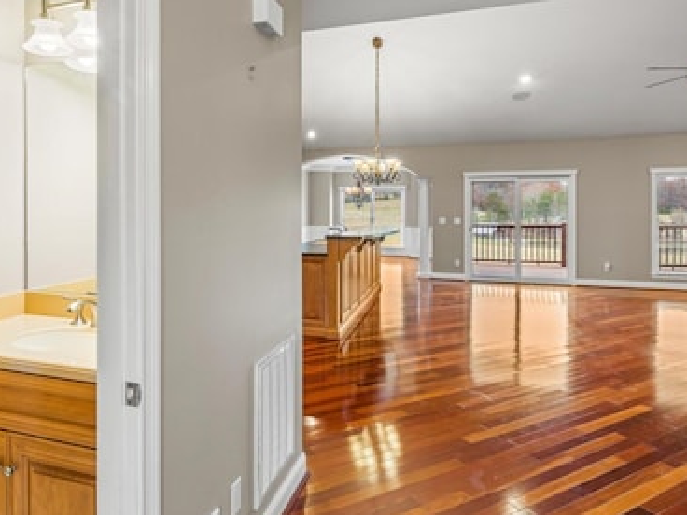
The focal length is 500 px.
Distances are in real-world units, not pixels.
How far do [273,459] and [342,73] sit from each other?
5.78 metres

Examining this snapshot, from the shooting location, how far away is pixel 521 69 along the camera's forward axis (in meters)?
6.86

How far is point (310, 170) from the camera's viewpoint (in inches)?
534

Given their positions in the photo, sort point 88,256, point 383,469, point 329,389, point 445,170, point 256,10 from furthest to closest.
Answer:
point 445,170, point 329,389, point 383,469, point 88,256, point 256,10

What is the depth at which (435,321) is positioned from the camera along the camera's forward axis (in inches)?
241

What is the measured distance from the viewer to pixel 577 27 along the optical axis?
5824 millimetres

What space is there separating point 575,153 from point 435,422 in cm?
723

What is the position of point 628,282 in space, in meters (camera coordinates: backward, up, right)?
(-8.93, -0.36, 4.59)

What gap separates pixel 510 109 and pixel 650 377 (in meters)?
4.88

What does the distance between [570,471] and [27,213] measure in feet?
9.63

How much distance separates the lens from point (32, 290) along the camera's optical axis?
2.10 m

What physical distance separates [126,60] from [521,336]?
5.18 meters

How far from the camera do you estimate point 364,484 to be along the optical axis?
259 cm

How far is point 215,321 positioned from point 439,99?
22.8 ft

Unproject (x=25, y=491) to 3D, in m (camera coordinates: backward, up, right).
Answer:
(-1.51, -0.72, -0.98)

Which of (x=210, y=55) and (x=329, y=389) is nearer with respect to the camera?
(x=210, y=55)

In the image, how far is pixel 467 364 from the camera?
453cm

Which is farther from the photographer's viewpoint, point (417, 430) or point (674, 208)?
point (674, 208)

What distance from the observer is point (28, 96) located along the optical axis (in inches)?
79.3

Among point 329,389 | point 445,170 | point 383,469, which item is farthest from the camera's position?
point 445,170

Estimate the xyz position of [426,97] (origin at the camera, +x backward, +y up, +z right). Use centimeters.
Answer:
(-767, 244, 123)

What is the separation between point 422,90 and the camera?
7433mm

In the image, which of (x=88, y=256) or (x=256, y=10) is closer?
(x=256, y=10)
